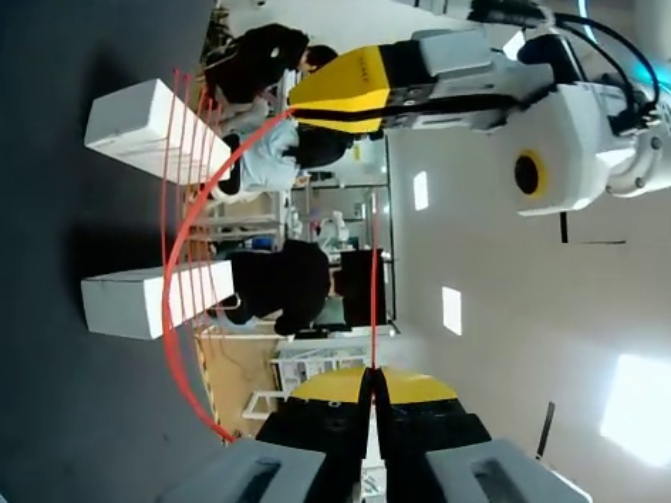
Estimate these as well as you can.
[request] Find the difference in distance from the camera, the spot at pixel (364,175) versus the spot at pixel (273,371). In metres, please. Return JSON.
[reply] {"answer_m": 0.89}
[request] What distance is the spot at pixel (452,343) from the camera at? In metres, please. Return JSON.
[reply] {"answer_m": 3.75}
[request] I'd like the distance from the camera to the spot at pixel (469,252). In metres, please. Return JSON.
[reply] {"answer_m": 3.22}
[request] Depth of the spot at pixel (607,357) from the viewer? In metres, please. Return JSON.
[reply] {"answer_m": 1.17}
